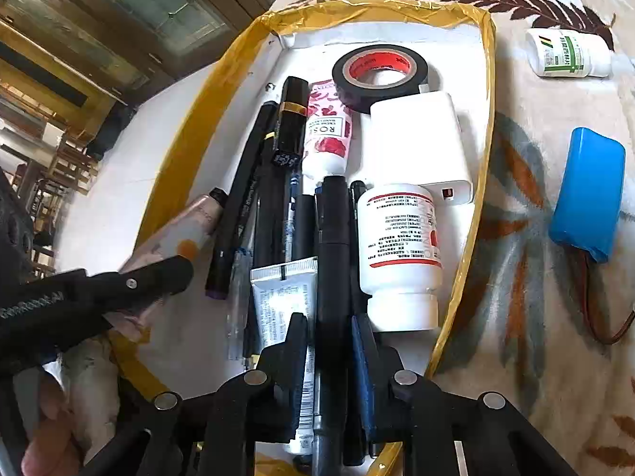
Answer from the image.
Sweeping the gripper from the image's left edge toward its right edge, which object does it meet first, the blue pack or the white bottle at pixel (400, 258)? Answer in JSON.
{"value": "the white bottle"}
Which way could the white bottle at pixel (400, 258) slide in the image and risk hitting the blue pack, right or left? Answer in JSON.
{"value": "right"}
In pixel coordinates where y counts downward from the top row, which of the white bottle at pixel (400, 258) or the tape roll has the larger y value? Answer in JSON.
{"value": "the white bottle"}
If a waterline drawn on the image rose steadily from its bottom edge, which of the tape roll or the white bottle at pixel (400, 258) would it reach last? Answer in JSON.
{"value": "the tape roll"}
